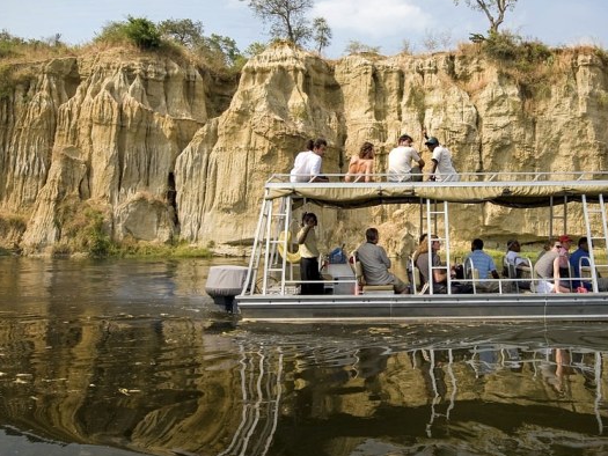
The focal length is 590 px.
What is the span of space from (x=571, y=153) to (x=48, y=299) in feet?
95.8

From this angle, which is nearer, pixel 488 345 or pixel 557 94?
pixel 488 345

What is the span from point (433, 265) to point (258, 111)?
25347 millimetres

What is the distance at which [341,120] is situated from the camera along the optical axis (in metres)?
36.7

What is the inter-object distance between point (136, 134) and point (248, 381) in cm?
3151

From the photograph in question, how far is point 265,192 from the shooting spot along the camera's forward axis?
10619 mm

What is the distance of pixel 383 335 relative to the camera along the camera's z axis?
28.9 ft

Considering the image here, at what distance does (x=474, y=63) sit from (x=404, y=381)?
33.3 meters

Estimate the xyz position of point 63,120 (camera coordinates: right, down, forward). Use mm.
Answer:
(-13721, -6218, 36406)

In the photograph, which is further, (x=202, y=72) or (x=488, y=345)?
(x=202, y=72)

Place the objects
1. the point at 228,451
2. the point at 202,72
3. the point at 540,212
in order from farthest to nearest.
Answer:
the point at 202,72, the point at 540,212, the point at 228,451

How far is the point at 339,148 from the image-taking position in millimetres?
36394

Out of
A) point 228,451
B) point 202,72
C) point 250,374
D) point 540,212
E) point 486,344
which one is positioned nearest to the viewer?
point 228,451

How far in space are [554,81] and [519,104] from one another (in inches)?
124

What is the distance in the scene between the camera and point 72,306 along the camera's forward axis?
506 inches

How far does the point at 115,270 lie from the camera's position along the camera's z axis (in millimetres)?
22991

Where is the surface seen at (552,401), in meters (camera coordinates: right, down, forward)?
(2.30, 1.61, 5.22)

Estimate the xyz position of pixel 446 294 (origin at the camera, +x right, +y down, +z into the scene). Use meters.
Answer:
(2.30, 1.07, 9.31)

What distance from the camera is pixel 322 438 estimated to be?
458 cm

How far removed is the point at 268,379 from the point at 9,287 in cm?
1248

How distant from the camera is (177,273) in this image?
21715 millimetres

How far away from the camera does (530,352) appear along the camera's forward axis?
7278 mm

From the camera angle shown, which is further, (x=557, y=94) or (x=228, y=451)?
(x=557, y=94)
